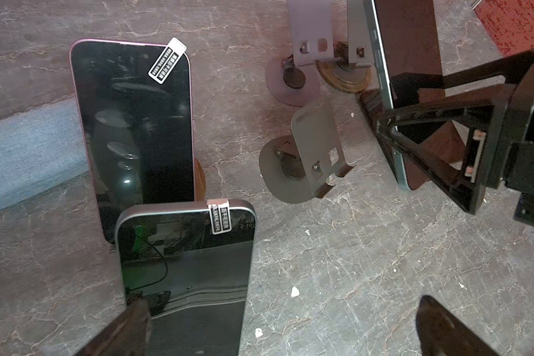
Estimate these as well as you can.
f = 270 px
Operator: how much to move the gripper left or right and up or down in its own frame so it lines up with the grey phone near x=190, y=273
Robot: left: 2.1 inches, down: 1.5 inches
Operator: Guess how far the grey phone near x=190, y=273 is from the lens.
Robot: 6.1 inches
